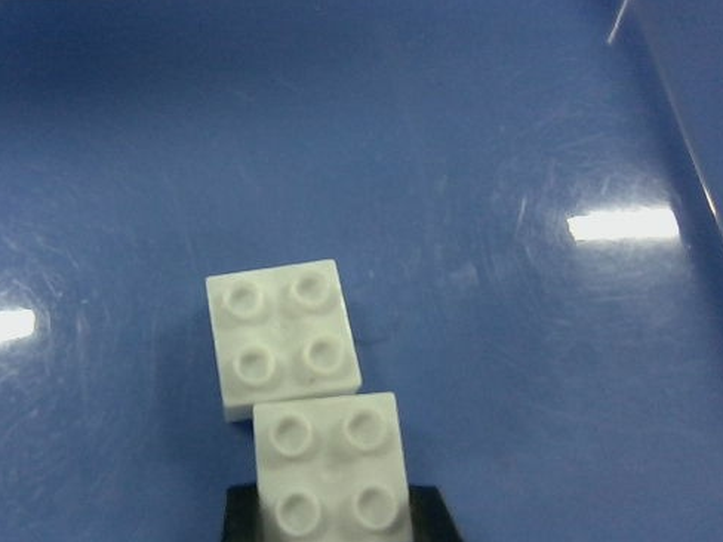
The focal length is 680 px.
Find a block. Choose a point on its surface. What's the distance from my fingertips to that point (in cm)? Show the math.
Where the fingertips would meet: at (335, 534), depth ≈ 16.0 cm
Block: at (331, 462), depth ≈ 14.5 cm
Ahead = object depth - fingertip depth = 14.5 - 16.0 = -1.5 cm
Right of the fingertips ≈ -0.2 cm
Down from the fingertips ≈ -2.1 cm
Total distance = √(ahead² + right² + down²) = √((-1.5)² + (-0.2)² + (-2.1)²) = 2.6 cm
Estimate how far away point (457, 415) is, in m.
0.173
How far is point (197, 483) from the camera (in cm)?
16.3
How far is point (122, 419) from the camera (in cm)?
16.8
